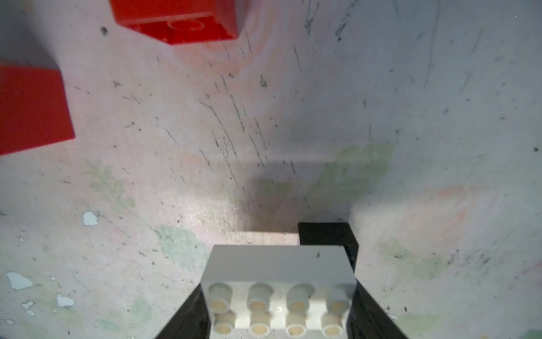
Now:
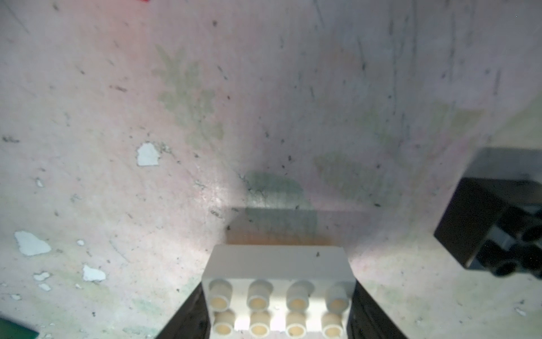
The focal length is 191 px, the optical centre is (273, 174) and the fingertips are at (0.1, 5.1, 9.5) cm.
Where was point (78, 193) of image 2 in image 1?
[47, 244]
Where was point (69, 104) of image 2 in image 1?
[36, 192]
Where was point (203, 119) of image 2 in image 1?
[120, 196]
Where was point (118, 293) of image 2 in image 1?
[84, 315]
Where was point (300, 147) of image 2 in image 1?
[185, 209]
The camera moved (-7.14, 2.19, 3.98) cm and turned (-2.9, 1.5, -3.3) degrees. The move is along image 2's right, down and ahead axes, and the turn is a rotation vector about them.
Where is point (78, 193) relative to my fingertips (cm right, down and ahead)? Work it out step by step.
In image 1: (47, 244)
Lens distortion: small
Without the rotation = (47, 244) rotated by (2.9, -1.5, 3.3) degrees = (35, 222)
Parallax in x = 35 - 78 = -43 px
Pixels from centre = 35 - 273 = -238 px
Depth = (focal length * move right - pixels from centre * move ahead) / parallax = (191 * (-7.14) - (-238) * 3.98) / (-43) = (-1363.74 - (-947.24)) / (-43) = -416.5 / (-43) = 9.7 cm
Right of the camera: about -10.0 cm
Down from the camera: about 0.8 cm
From the fingertips = (right, down, depth) - fingertips = (-10.0, 0.8, 9.7) - (0.1, 5.1, 9.5) = (-10.1, -4.3, 0.2) cm
Is that point where the fingertips would close? no
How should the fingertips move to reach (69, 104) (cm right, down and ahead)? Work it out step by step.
In image 1: (36, 192)
Lens distortion: small, but non-square pixels can throw off triangulation
Depth: about 7.8 cm
Right of the camera: about -8.4 cm
Down from the camera: about -2.7 cm
From the fingertips = (right, down, depth) - fingertips = (-8.4, -2.7, 7.8) - (0.1, 5.1, 9.5) = (-8.5, -7.8, -1.7) cm
Is that point where the fingertips would close? no
